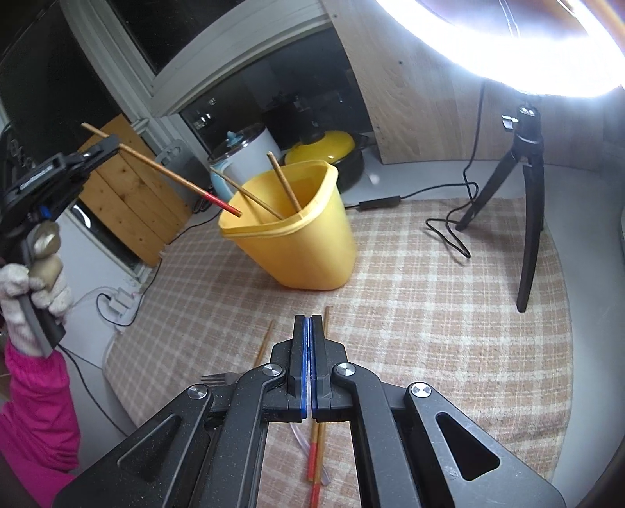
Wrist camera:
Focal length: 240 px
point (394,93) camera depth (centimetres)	33.6
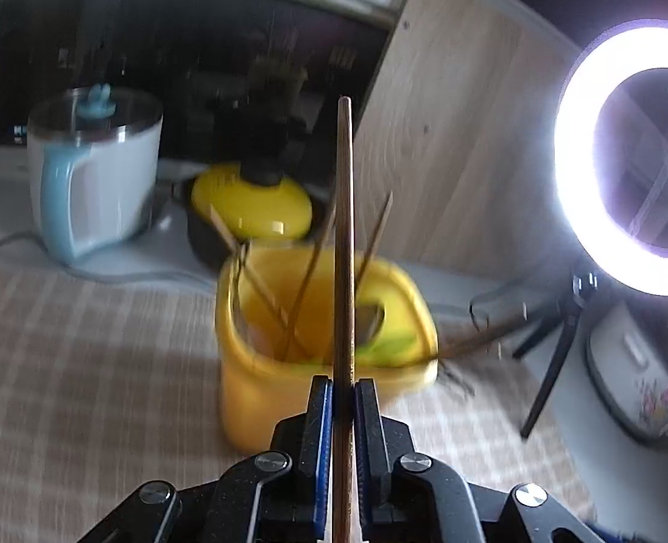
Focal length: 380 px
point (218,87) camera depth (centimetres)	48.0
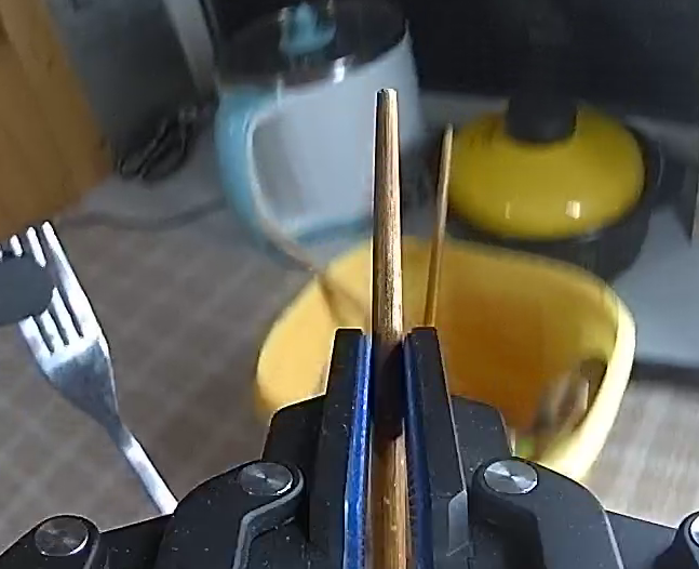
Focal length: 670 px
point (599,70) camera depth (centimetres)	54.9
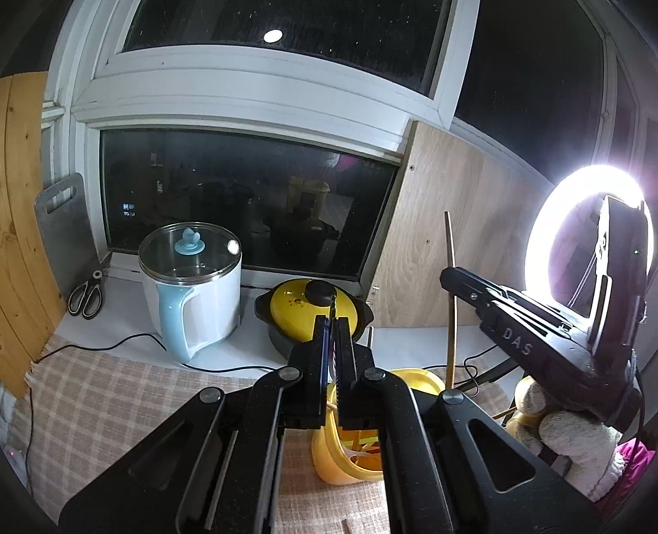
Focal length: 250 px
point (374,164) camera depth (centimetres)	46.4
